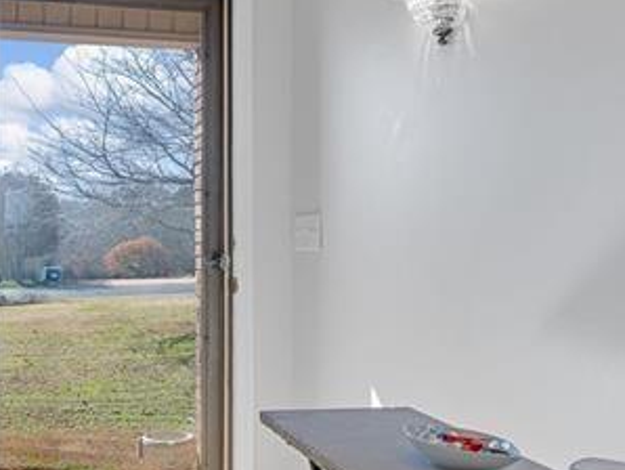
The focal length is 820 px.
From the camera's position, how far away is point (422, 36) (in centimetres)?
229

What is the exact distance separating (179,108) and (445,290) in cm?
156

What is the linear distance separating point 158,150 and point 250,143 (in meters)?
0.37

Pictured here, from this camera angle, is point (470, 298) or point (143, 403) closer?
point (470, 298)

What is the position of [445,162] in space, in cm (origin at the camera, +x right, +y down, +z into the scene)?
(34, -18, 216)

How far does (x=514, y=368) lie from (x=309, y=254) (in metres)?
1.33

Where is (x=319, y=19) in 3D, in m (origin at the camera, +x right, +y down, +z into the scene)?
(0.02, -0.78, 3.02)

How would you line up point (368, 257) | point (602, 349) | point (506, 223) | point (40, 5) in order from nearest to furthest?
1. point (602, 349)
2. point (506, 223)
3. point (368, 257)
4. point (40, 5)

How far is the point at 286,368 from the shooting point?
3277mm

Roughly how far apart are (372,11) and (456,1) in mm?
542

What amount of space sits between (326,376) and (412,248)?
0.81m

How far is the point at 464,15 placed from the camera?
2093mm

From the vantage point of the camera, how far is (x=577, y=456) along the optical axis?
1.67m

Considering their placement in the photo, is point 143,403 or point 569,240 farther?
point 143,403

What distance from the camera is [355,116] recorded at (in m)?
2.71

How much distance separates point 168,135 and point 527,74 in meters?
1.75

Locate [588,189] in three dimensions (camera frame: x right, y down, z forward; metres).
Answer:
(0.53, -0.09, 1.66)

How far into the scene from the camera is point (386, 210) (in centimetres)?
248

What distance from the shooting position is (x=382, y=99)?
2.51 meters

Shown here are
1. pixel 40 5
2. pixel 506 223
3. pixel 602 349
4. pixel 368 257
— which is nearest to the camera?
pixel 602 349

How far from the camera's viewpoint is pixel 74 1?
10.3ft

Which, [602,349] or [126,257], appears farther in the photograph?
[126,257]

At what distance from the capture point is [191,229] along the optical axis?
3.30 metres
